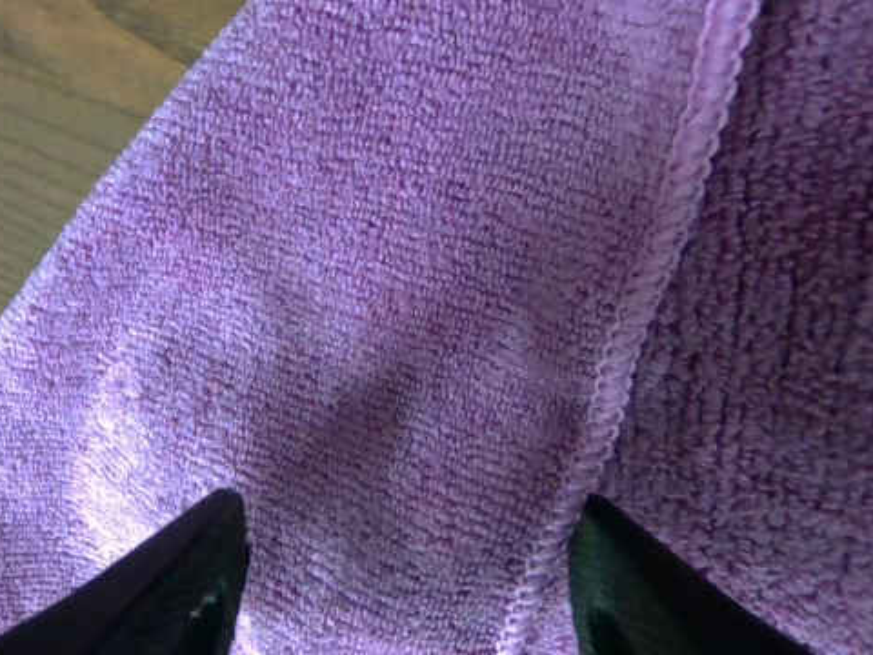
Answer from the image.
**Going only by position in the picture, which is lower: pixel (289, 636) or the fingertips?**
pixel (289, 636)

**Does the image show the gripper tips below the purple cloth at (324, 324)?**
yes

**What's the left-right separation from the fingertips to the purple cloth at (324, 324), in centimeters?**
1.4 centimeters to the left

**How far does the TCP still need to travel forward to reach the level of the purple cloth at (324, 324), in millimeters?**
23 millimeters

